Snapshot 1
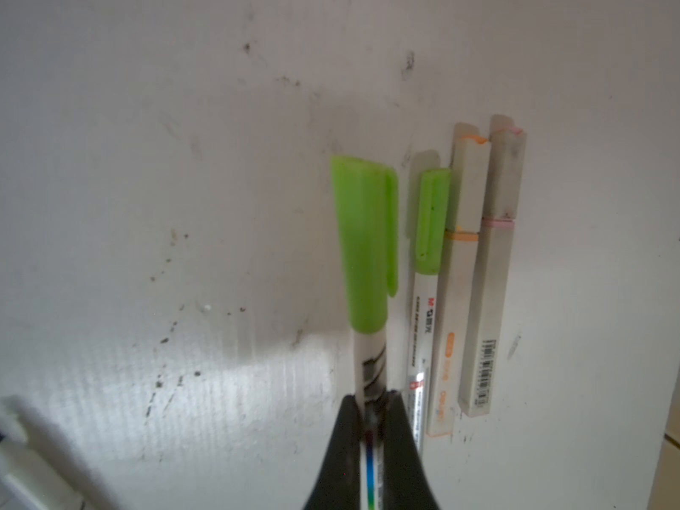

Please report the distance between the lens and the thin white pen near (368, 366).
8.3 centimetres
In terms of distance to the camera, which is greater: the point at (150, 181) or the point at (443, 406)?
the point at (443, 406)
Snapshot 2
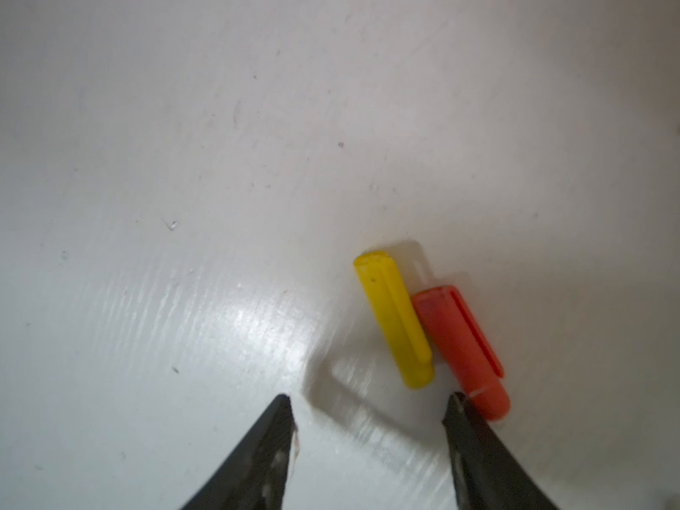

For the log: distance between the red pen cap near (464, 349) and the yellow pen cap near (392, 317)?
2.3 centimetres
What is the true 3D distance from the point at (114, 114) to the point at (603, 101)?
16.2 centimetres
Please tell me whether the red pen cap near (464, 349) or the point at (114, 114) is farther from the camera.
the point at (114, 114)
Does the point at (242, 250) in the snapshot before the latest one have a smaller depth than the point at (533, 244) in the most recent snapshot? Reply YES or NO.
NO
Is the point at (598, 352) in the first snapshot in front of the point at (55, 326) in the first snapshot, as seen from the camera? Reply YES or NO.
NO
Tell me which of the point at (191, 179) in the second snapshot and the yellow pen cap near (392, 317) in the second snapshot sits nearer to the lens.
the yellow pen cap near (392, 317) in the second snapshot
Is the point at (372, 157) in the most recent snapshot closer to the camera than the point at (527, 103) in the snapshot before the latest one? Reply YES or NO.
YES
